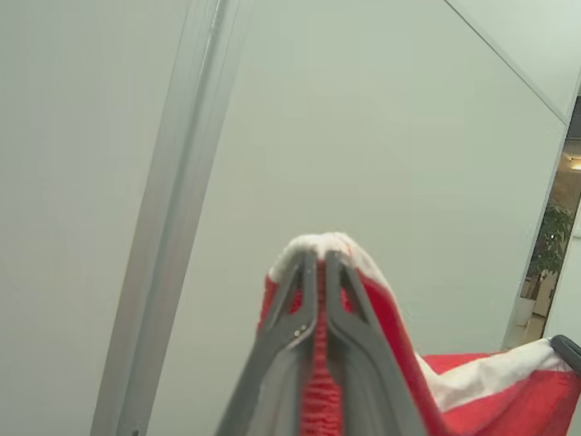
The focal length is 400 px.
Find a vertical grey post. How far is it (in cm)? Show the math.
Location: (195, 73)
Edges: (131, 246), (187, 260)
Apparent span = √((187 - 131)² + (260 - 246)²) = 58 px
Physical span ≈ 6.7 cm
Depth = focal length × physical span / apparent span = 400 × 6.7 / 58 = 46.2 cm
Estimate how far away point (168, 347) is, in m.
0.502
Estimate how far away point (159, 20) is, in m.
0.408
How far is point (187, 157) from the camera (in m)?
0.463
